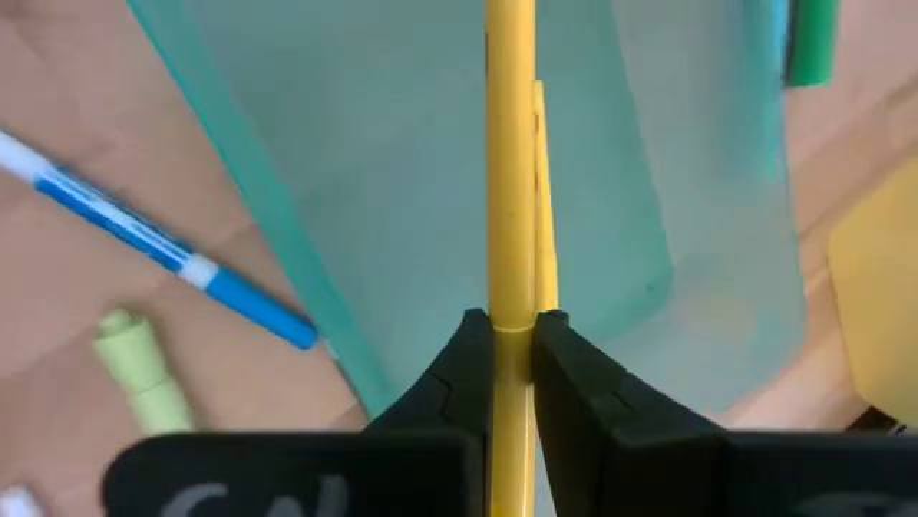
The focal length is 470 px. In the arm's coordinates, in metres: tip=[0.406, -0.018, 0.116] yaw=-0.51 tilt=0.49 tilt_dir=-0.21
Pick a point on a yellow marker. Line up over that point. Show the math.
Yellow marker: at (511, 171)
Spot straight below the gripper: (372, 251)
Error right in the picture ≈ -0.004 m
Error up in the picture ≈ 0.038 m
Picture right, in the arm's axes = (cos(yaw), sin(yaw)) = (cos(-0.51), sin(-0.51)) = (0.873, -0.488)
Picture up, in the arm's axes = (-sin(yaw), cos(yaw)) = (0.488, 0.873)
Move = error right · picture right + error up · picture up = -0.004 · (0.873, -0.488) + 0.038 · (0.488, 0.873) = (0.015, 0.035) m
Goal = tip + move = (0.406, -0.018) + (0.015, 0.035) = (0.421, 0.017) m
Length of the move = √(0.015² + 0.035²) = 0.038 m
Lined up before moving (within 0.02 m)? 0.038 ≥ 0.02, so no
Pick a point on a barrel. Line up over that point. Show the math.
Barrel: at (511, 305)
Spot straight below the gripper: (372, 251)
Error right in the picture ≈ -0.004 m
Error up in the picture ≈ 0.011 m, ignoring height (the point only appears below the landing spot because of the viewpoint)
Picture right, in the arm's axes = (cos(yaw), sin(yaw)) = (cos(-0.51), sin(-0.51)) = (0.873, -0.488)
Picture up, in the arm's axes = (-sin(yaw), cos(yaw)) = (0.488, 0.873)
Move = error right · picture right + error up · picture up = -0.004 · (0.873, -0.488) + 0.011 · (0.488, 0.873) = (0.002, 0.012) m
Goal = tip + move = (0.406, -0.018) + (0.002, 0.012) = (0.408, -0.006) m
Length of the move = √(0.002² + 0.012²) = 0.012 m
Lined up before moving (within 0.02 m)? 0.012 < 0.02, so yes
